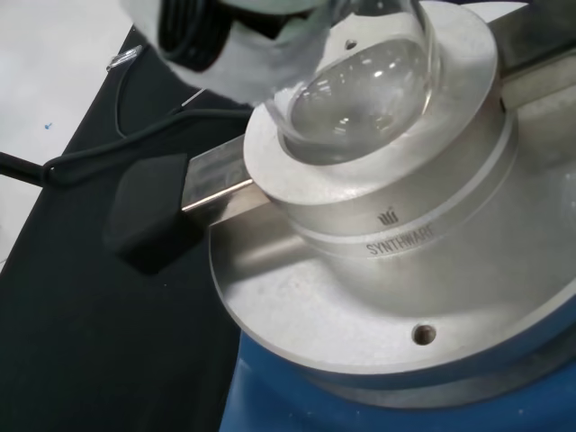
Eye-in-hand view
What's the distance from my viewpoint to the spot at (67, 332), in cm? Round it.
about 36 centimeters
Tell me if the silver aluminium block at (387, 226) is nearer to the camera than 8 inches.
yes
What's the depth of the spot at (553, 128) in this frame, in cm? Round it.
about 15 centimeters
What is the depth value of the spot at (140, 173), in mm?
about 199 millimeters
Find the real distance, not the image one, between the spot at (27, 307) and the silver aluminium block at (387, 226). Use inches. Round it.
about 14 inches
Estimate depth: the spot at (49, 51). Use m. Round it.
about 3.19 meters
